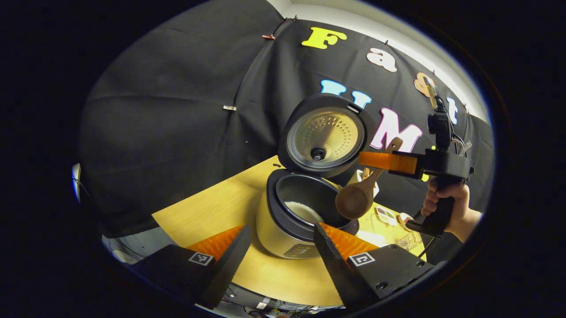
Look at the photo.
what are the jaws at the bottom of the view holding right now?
nothing, those jaws are open and empty.
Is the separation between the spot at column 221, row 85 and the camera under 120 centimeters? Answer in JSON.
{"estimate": true}
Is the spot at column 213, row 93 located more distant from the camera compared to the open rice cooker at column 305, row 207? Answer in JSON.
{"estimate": true}
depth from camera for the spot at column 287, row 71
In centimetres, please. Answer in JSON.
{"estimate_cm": 75.1}
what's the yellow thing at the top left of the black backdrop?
it's a cutout letter f.
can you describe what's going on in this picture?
a rice cooker sits on a wooden table with its lid up, and a hand at the right is holding a gripper device with a wooden spoon or ladle by it. behind the table is a black cloth backdrop with colorful cutout letters on it. two dark jaws with orange parts poke in at the bottom of the view.
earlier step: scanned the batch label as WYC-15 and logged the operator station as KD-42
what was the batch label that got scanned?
WYC-15
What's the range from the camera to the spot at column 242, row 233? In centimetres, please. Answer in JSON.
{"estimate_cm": 11.4}
